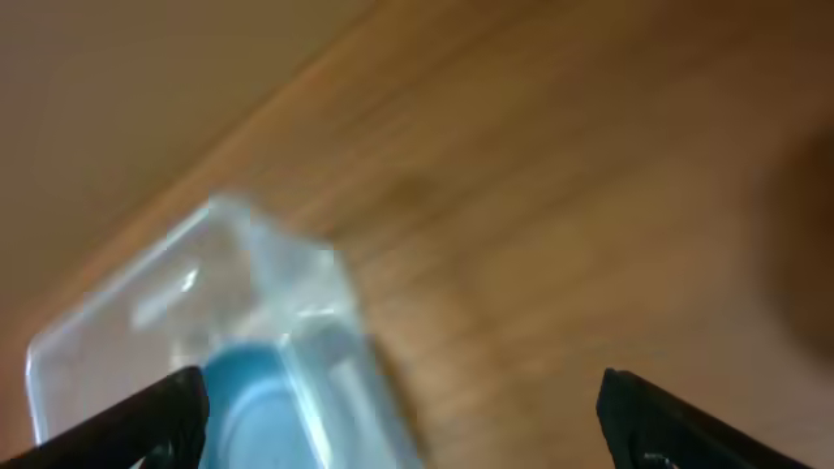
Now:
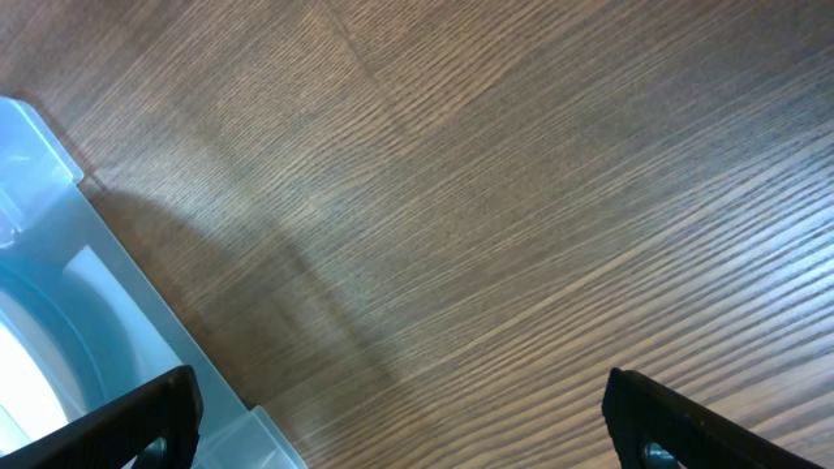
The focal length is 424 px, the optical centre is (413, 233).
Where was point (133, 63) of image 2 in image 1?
[425, 230]
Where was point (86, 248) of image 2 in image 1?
[349, 358]
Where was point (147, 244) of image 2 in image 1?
[400, 363]
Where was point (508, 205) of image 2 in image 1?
[739, 387]
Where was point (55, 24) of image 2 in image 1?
[376, 198]
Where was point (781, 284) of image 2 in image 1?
out of view
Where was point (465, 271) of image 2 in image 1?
hidden
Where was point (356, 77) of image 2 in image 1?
[603, 263]
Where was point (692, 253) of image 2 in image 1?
out of view
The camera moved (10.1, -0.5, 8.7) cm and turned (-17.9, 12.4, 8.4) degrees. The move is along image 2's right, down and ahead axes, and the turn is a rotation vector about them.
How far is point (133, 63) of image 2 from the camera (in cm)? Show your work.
In image 1: (425, 230)
Lens distortion: small
With the camera's turn undone = (425, 230) rotated by (17.9, -12.4, -8.4) degrees = (319, 97)
Shift in x = 319 - 133 = 186 px
Pixels from centre = 319 - 413 = -94 px
Depth = (focal length * move right - pixels from centre * move ahead) / shift = (424 * 10.1 - (-94) * 8.7) / 186 = (4282.4 - (-817.8)) / 186 = 5100.2 / 186 = 27.4 cm
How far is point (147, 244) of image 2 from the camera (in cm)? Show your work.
In image 1: (400, 363)
Lens distortion: small
With the camera's turn undone = (400, 363) rotated by (17.9, -12.4, -8.4) degrees = (318, 235)
Shift in x = 318 - 147 = 171 px
Pixels from centre = 318 - 413 = -95 px
Depth = (focal length * move right - pixels from centre * move ahead) / shift = (424 * 10.1 - (-95) * 8.7) / 171 = (4282.4 - (-826.5)) / 171 = 5108.9 / 171 = 29.9 cm
